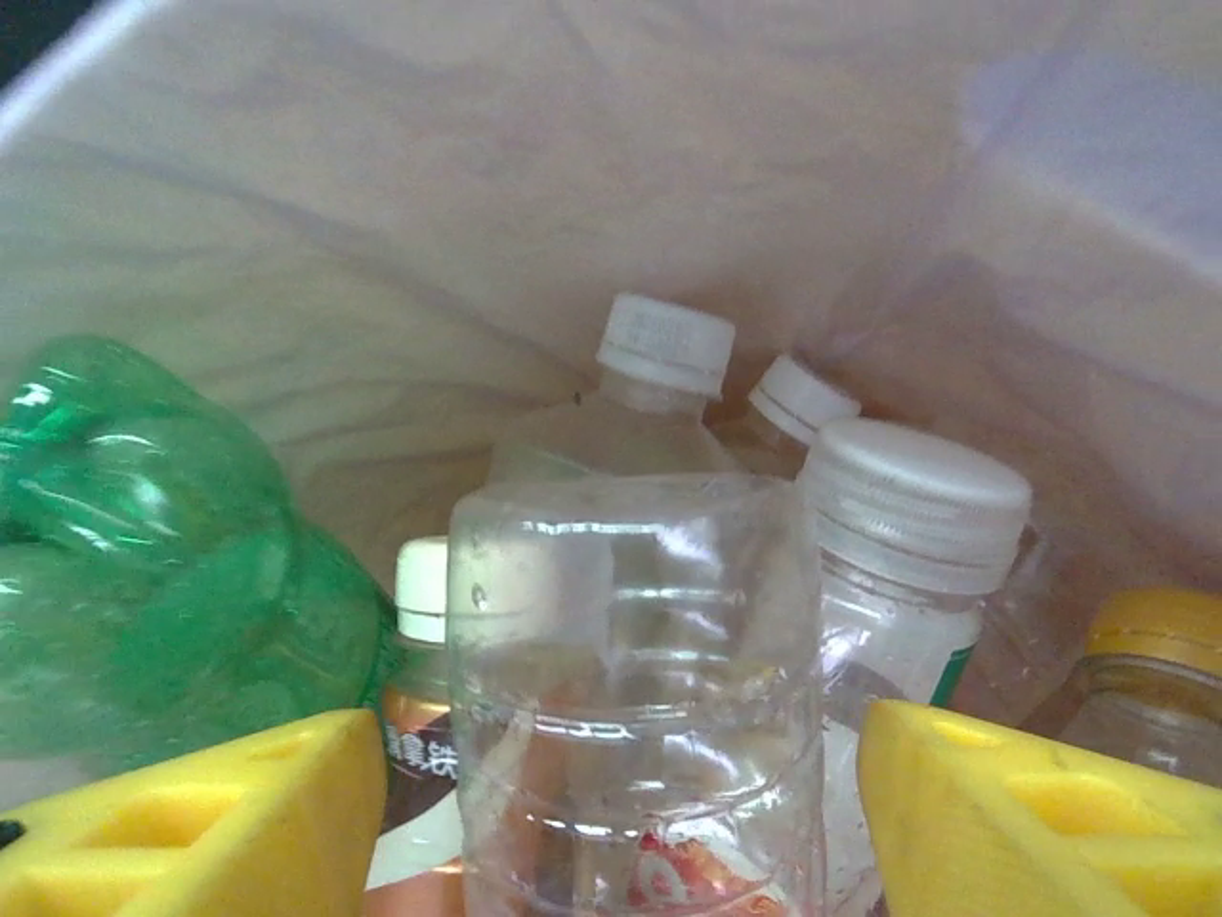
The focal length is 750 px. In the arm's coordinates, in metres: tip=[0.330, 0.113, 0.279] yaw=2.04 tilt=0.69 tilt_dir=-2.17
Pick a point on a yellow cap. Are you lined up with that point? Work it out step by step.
Yellow cap: at (1173, 625)
Spot straight below the gripper: (665, 716)
Gap right in the image ≈ 0.081 m
Gap up in the image ≈ 0.009 m
Image right, in the arm's axes = (cos(yaw), sin(yaw)) = (cos(2.04), sin(2.04)) = (-0.452, 0.892)
Image up, in the arm's axes = (-sin(yaw), cos(yaw)) = (-0.892, -0.452)
Move = gap right · image right + gap up · image up = 0.081 · (-0.452, 0.892) + 0.009 · (-0.892, -0.452) = (-0.045, 0.068) m
Goal = tip + move = (0.330, 0.113) + (-0.045, 0.068) = (0.285, 0.181) m
Length of the move = √((-0.045)² + 0.068²) = 0.082 m
Lined up (within 0.02 m)? 0.082 ≥ 0.02, so no
